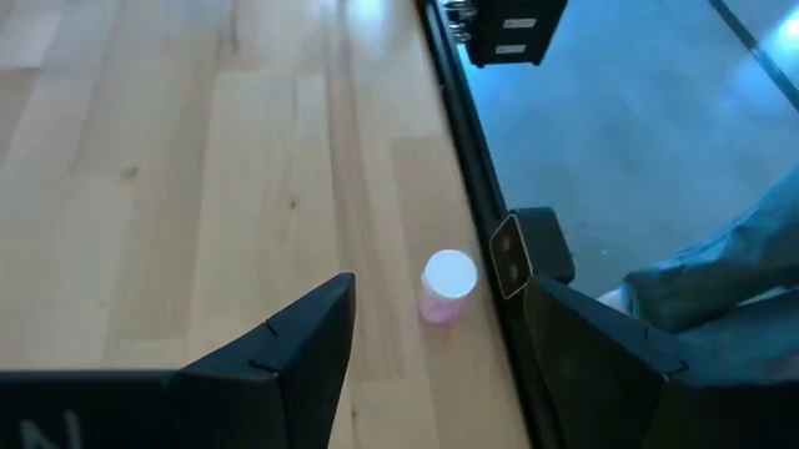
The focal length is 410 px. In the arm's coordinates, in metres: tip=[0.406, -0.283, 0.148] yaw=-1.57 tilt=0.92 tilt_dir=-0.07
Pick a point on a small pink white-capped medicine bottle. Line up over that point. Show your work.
Small pink white-capped medicine bottle: pixel (451, 270)
Where the gripper would land: (396, 397)
Gap right in the image ≈ 0.023 m
Gap up in the image ≈ 0.052 m
Image right, in the arm's axes = (cos(yaw), sin(yaw)) = (cos(-1.57), sin(-1.57)) = (0.001, -1.000)
Image up, in the arm's axes = (-sin(yaw), cos(yaw)) = (1.000, 0.001)
Move = gap right * image right + gap up * image up = 0.023 * (0.001, -1.000) + 0.052 * (1.000, 0.001) = (0.052, -0.023) m
New position = tip + move = (0.406, -0.283) + (0.052, -0.023) = (0.458, -0.306) m
Length of the move = sqrt(0.052^2 + (-0.023)^2) = 0.057 m
Lined up before the move (within 0.02 m)? 0.057 >= 0.02, so no
